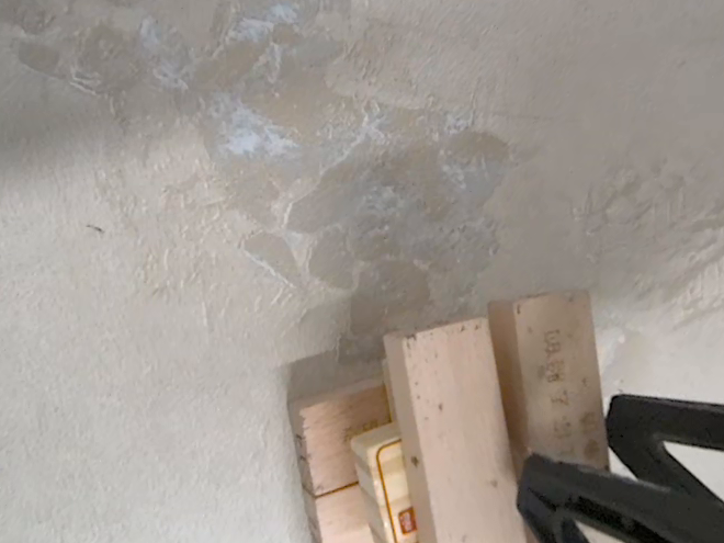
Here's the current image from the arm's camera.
The image puts the plain plank located at (461, 489) at a depth of 18cm.
Measured from the camera, the surface at (512, 459) is 19cm away.
The printed plank located at (558, 362) sits 19cm from the camera.
The distance separating the plain plank located at (461, 489) and the printed plank located at (558, 362) is roughly 4cm.
In camera coordinates, the surface at (238, 203) has a depth of 23cm.
The surface at (213, 193) sits 23cm from the camera.
The actual distance between the surface at (512, 459) and the surface at (364, 216) is close to 9cm.
Of the surface at (647, 83) and the surface at (364, 216), the more distant from the viewpoint is the surface at (647, 83).
